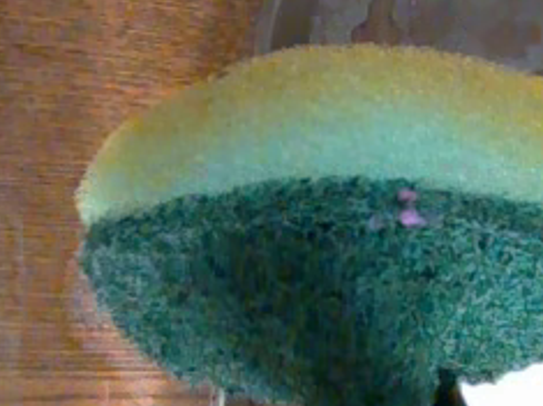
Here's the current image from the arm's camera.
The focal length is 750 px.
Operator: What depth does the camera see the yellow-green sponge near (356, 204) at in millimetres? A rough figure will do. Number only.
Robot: 68
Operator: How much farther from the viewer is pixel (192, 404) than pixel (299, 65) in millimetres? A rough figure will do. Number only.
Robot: 158
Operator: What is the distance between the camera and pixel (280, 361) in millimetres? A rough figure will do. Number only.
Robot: 84
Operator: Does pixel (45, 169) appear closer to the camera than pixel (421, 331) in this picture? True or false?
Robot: false
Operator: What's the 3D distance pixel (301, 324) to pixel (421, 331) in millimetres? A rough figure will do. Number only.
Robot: 12
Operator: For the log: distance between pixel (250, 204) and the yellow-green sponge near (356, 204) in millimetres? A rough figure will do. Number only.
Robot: 10
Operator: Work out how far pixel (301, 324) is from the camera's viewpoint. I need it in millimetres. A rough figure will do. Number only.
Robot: 78
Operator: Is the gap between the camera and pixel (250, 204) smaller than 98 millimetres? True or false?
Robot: true
